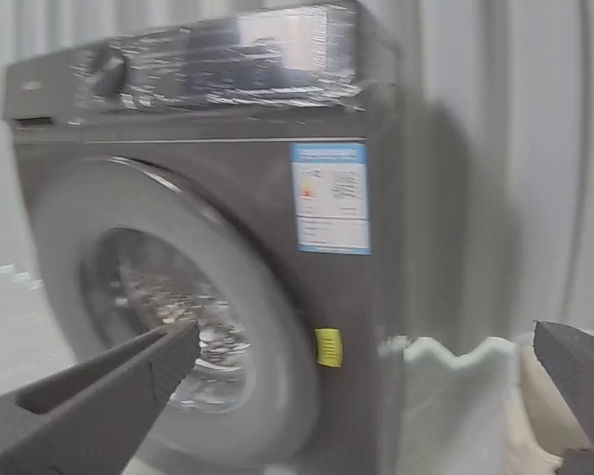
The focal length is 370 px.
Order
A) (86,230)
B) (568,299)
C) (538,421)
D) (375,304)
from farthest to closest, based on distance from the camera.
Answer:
1. (568,299)
2. (538,421)
3. (86,230)
4. (375,304)

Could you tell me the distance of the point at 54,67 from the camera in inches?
16.62

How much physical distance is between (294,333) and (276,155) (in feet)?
0.585

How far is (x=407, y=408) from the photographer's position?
0.879 m

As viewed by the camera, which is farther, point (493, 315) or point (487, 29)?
point (493, 315)

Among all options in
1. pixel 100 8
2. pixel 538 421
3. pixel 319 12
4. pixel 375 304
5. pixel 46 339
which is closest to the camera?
pixel 319 12

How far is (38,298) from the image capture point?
146.4 centimetres

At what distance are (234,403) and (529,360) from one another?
1.562 feet

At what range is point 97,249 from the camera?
20.92 inches

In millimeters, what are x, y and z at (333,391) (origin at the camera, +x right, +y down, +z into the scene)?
(40, 191, 449)

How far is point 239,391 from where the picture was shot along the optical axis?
21.42 inches

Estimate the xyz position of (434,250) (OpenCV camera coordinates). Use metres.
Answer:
(0.355, 0.043, 0.925)

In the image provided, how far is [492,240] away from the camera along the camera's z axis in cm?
84.2

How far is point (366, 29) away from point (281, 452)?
511 mm

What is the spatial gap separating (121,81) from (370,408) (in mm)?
480

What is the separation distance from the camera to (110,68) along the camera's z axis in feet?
1.203

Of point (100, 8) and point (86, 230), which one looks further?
point (100, 8)

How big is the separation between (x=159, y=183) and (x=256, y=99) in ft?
0.437

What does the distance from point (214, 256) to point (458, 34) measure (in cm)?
69.4

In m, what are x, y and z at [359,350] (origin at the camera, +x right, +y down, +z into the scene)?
(0.066, 0.128, 0.409)

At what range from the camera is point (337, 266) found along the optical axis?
37.4 cm

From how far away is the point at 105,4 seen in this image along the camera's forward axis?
90.1 centimetres

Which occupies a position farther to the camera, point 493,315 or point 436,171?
point 493,315
